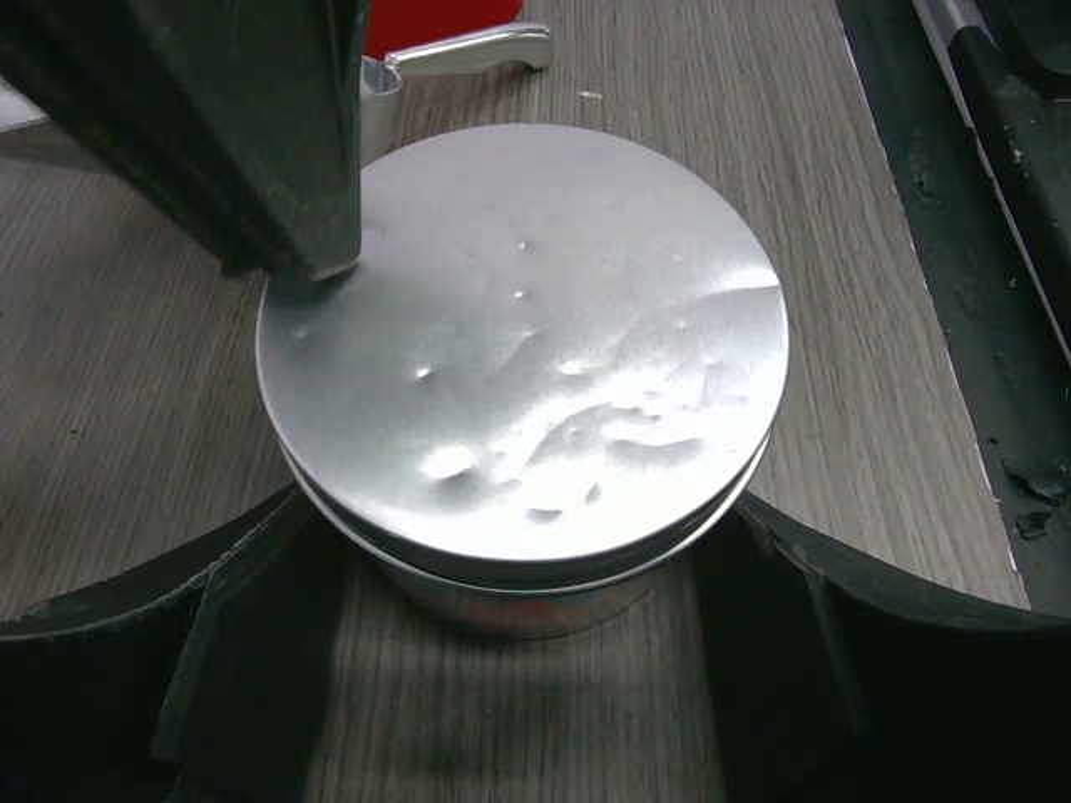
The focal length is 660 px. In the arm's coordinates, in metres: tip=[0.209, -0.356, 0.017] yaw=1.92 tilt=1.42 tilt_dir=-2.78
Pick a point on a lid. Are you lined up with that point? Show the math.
Lid: at (522, 360)
Where the gripper would land if it went straight down: (522, 485)
Offset right in the picture ≈ 0.005 m
Offset up in the picture ≈ -0.007 m, after correcting for the viewing angle (in raw pixels, the point is above the landing spot)
Picture right, in the arm's axes = (cos(yaw), sin(yaw)) = (cos(1.92), sin(1.92)) = (-0.342, 0.940)
Picture up, in the arm's axes = (-sin(yaw), cos(yaw)) = (-0.940, -0.342)
Move = offset right × picture right + offset up × picture up = 0.005 × (-0.342, 0.940) + (-0.007) × (-0.940, -0.342) = (0.005, 0.007) m
Target = tip + move = (0.209, -0.356) + (0.005, 0.007) = (0.214, -0.349) m
Distance to move = √(0.005² + 0.007²) = 0.009 m
Lined up (within 0.02 m)? 0.009 < 0.02, so yes
